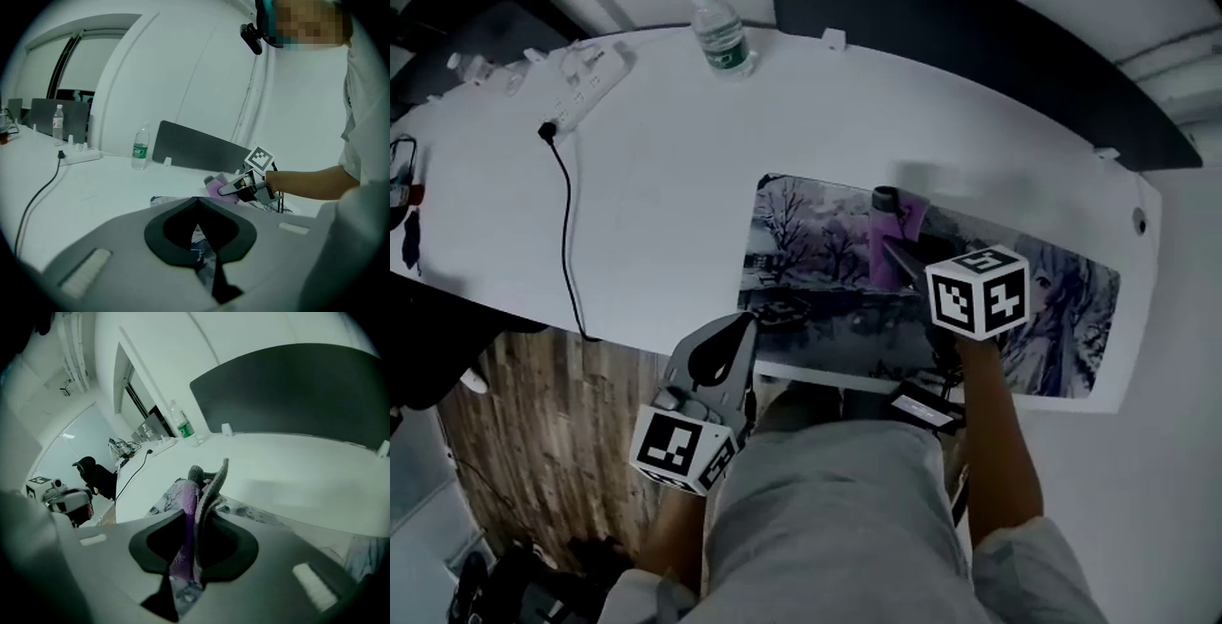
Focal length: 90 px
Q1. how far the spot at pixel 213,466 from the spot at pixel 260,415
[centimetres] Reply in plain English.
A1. The spot at pixel 213,466 and the spot at pixel 260,415 are 21.9 cm apart.

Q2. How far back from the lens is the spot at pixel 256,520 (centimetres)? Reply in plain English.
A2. The distance from the camera to the spot at pixel 256,520 is 13.5 cm.

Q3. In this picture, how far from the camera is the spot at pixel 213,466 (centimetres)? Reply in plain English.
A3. Along the camera's viewing axis, the spot at pixel 213,466 is 28.6 cm out.

